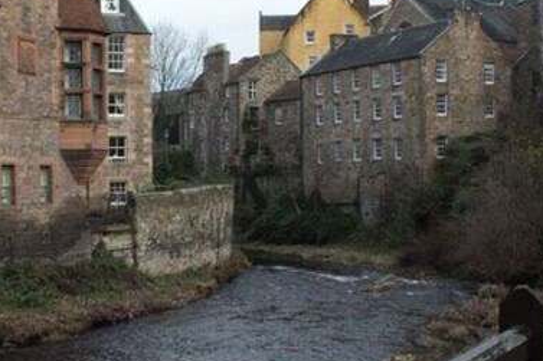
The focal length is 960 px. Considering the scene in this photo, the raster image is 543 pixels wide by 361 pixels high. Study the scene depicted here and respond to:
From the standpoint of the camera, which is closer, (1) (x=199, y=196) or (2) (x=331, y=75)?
(1) (x=199, y=196)

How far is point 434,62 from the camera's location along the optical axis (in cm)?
4958

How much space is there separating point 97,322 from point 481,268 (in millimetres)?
16224

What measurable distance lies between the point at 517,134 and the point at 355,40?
1772 centimetres

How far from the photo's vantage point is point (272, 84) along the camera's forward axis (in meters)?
62.7

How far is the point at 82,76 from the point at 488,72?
25.5 metres

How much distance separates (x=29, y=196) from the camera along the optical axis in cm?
2947

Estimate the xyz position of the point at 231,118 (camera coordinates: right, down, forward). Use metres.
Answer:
(-2.65, -4.04, 62.68)

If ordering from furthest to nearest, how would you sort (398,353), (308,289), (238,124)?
(238,124) > (308,289) > (398,353)

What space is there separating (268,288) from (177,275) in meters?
3.52

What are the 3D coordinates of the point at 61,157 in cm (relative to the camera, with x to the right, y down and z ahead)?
(-697, -78, 3125)

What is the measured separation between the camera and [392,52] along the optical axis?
52050mm

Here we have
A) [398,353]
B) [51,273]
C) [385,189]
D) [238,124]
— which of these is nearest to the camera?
[398,353]

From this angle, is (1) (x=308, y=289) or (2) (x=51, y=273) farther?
(1) (x=308, y=289)

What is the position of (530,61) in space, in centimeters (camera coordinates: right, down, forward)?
(1279, -594, 4991)

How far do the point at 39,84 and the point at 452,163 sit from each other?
2306cm

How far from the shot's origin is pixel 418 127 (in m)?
49.7

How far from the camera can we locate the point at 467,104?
164 feet

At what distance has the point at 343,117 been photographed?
54640mm

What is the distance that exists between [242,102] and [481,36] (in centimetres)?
1713

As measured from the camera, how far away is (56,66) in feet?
101

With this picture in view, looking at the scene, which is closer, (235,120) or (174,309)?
(174,309)

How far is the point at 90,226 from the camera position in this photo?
32.2 m
